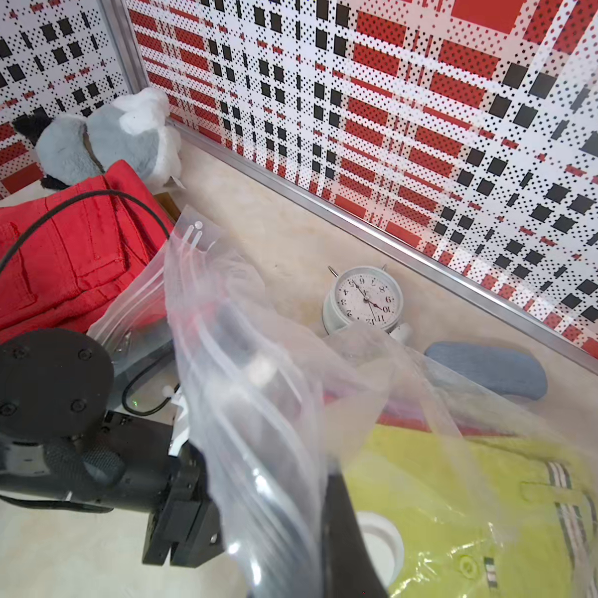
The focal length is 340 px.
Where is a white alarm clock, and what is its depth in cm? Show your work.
Position in the image: (364, 297)
Opposite edges: (324, 300), (402, 298)
Size in the image = √((402 - 324)² + (300 - 298)²) = 78 px
Actual size ≈ 11.3 cm
Distance = focal length · actual size / size in the image = 340 · 11.3 / 78 = 49.3 cm
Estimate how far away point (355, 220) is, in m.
0.645
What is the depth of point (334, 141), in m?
0.569
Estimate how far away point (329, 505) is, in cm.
7.7
